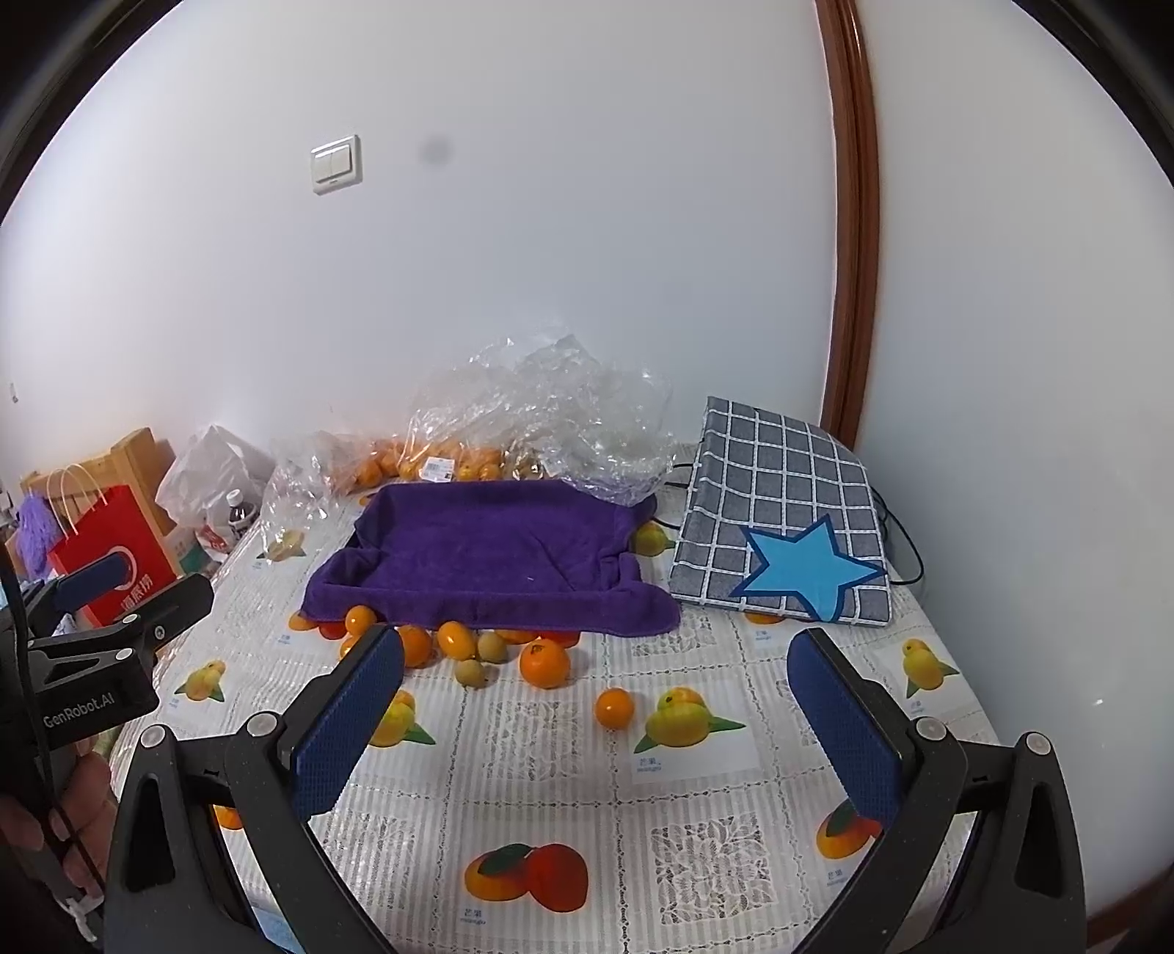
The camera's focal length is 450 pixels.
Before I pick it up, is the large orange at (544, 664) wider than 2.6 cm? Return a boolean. true
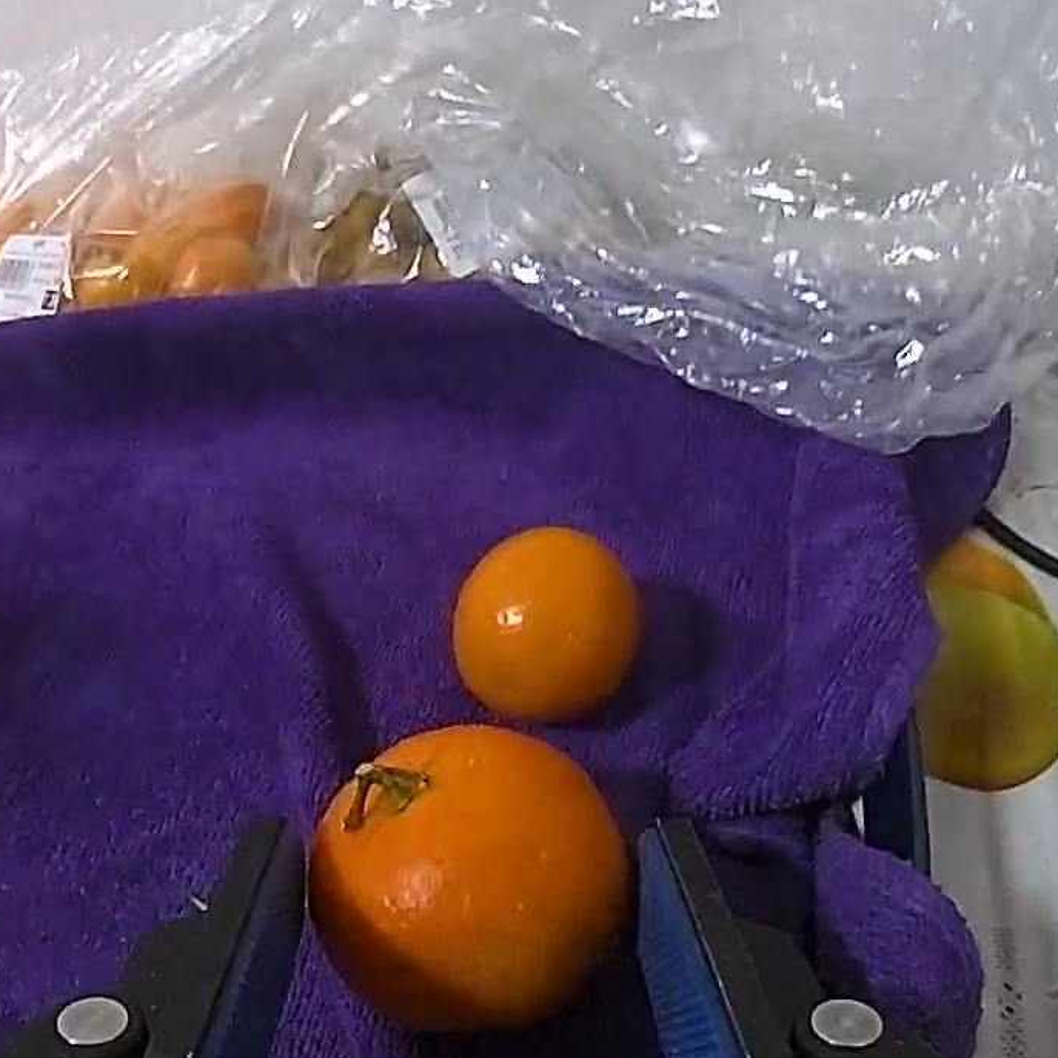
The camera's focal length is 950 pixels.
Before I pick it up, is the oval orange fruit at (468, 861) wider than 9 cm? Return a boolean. false
